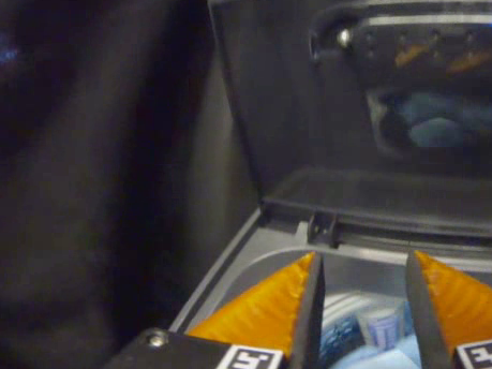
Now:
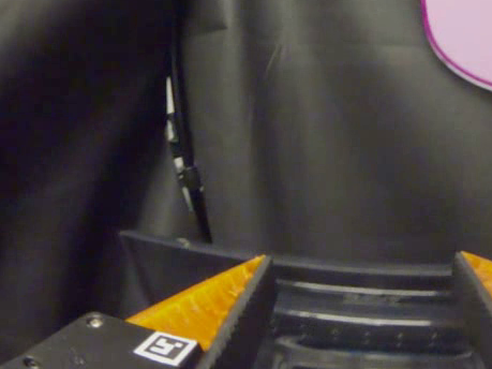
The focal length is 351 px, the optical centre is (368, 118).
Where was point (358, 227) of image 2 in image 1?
hidden
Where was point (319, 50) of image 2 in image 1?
out of view
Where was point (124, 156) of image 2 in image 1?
out of view
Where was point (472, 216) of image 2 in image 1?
out of view
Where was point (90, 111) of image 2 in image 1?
out of view
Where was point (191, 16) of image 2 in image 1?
out of view
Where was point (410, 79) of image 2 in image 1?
out of view
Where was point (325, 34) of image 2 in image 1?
out of view
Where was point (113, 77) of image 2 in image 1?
out of view
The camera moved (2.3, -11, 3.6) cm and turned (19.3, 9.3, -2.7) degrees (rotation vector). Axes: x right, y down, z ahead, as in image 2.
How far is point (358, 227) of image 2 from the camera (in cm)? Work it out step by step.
Same point in image 1: hidden, so can't triangulate
Depth by eye ~ 39.5 cm
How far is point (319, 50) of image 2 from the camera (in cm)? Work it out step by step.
Same point in image 1: out of view, so can't triangulate
Depth by eye ~ 36.8 cm
